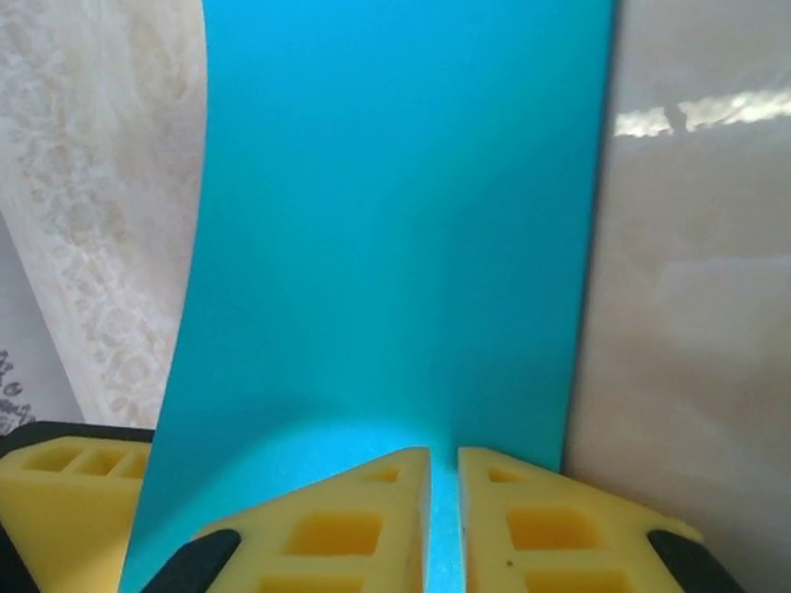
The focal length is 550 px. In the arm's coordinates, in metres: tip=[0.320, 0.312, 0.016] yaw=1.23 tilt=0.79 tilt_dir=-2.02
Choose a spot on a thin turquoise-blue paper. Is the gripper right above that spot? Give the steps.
Thin turquoise-blue paper: pixel (385, 289)
Going straight down, the gripper lands at: (471, 454)
Error right in the image ~ -0.015 m
Error up in the image ~ 0.030 m
Image right, in the arm's axes = (cos(yaw), sin(yaw)) = (cos(1.23), sin(1.23)) = (0.334, 0.942)
Image up, in the arm's axes = (-sin(yaw), cos(yaw)) = (-0.942, 0.334)
Move = error right * image right + error up * image up = -0.015 * (0.334, 0.942) + 0.030 * (-0.942, 0.334) = (-0.033, -0.004) m
New position = tip + move = (0.320, 0.312) + (-0.033, -0.004) = (0.287, 0.308) m
Distance to move = sqrt((-0.033)**2 + (-0.004)**2) = 0.033 m
Lined up (within 0.02 m)? 0.033 >= 0.02, so no
